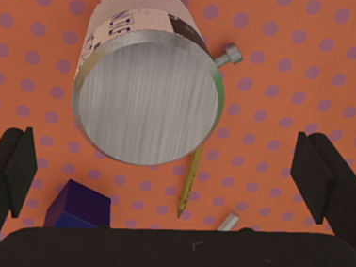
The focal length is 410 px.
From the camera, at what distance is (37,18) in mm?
272

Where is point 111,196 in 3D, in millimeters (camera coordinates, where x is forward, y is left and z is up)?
(362, 58, -55)

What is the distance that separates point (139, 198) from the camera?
1.203 ft

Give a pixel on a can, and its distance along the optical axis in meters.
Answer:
(145, 79), 0.187 meters

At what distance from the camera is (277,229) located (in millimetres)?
403

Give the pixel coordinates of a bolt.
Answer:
[229,55]

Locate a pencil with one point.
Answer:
(189, 179)

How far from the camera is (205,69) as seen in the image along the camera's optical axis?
0.188 m

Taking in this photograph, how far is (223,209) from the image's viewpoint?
38.4cm

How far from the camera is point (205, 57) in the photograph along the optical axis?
0.614 ft

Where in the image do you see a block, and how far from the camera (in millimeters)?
[78,207], 326 millimeters

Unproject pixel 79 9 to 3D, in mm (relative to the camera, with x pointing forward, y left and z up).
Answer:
(273, 68, 85)

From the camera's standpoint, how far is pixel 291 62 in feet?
1.028

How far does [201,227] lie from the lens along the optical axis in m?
0.393
